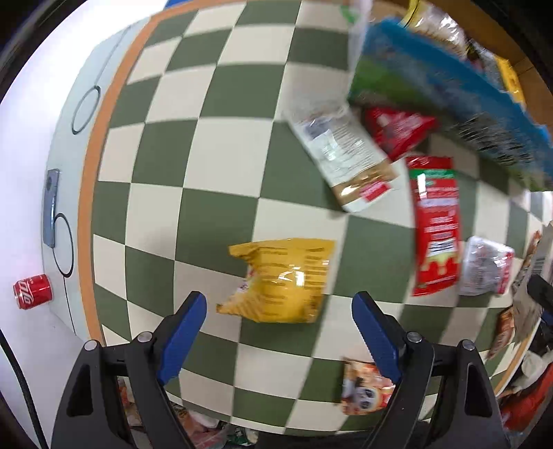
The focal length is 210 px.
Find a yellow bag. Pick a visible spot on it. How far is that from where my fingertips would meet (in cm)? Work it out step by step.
Where the fingertips would meet: at (277, 289), depth ≈ 13.1 cm
Yellow bag: at (280, 280), depth ≈ 13.7 cm
Ahead = object depth - fingertip depth = 13.7 - 13.1 = 0.6 cm
Right of the fingertips ≈ 0.2 cm
Down from the fingertips ≈ -0.5 cm
Total distance = √(ahead² + right² + down²) = √(0.6² + 0.2² + (-0.5)²) = 0.8 cm
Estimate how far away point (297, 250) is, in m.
0.141
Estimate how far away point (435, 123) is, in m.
0.128
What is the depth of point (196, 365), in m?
0.202
